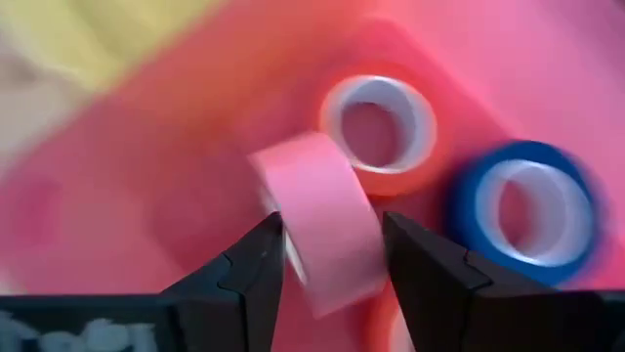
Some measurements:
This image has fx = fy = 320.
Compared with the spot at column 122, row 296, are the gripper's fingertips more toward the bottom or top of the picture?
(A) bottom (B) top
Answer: B
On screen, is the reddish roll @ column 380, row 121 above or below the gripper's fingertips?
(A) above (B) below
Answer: A
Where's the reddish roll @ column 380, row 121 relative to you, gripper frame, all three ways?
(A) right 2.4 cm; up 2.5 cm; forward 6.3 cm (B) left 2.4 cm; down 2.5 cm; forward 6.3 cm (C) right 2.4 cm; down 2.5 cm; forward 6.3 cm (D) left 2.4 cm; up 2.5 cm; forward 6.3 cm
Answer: A
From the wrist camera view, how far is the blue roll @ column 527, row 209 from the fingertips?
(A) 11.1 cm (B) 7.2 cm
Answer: A
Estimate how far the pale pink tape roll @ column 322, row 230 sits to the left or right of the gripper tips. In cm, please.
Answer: left 0.7 cm
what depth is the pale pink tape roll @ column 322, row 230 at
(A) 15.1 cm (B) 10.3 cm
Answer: B
